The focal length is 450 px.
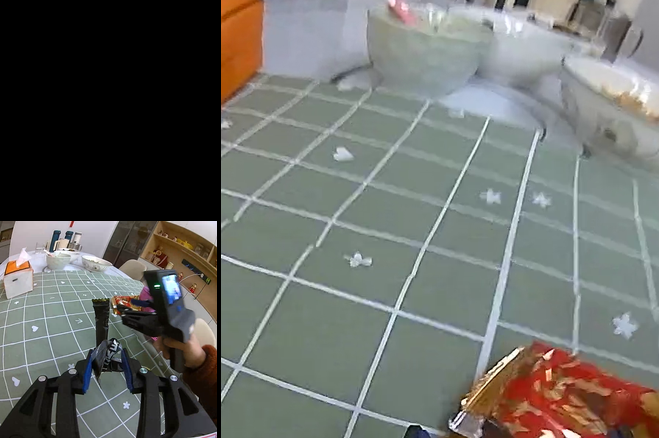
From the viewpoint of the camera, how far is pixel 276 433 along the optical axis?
13.6cm

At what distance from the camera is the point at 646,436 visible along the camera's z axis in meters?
0.120

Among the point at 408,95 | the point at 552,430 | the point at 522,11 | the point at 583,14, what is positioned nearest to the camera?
the point at 552,430

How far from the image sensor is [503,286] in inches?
8.51

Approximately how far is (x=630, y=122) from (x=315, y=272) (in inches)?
10.29

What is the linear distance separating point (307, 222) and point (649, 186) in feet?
0.908

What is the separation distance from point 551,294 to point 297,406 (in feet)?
0.437

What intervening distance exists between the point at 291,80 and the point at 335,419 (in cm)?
32.0

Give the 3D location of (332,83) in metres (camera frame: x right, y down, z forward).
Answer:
(-0.096, -0.121, 0.382)

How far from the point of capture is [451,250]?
23.1cm

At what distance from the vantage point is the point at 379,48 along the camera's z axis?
387mm

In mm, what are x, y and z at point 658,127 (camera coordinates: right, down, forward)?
(165, -78, 323)

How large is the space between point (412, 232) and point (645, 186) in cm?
22.1

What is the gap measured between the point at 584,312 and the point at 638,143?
186mm

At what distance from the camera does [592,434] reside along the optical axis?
0.125 metres

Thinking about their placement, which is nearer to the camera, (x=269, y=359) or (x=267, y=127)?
(x=269, y=359)

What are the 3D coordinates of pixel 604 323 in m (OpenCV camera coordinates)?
(0.081, 0.051, 0.210)

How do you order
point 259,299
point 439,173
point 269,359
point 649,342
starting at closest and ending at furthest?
point 269,359, point 259,299, point 649,342, point 439,173

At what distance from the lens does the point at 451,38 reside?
35.5 cm

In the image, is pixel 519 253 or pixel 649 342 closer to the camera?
pixel 649 342

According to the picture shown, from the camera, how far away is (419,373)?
167 millimetres

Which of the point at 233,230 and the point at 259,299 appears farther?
the point at 233,230

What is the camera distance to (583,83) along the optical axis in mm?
353
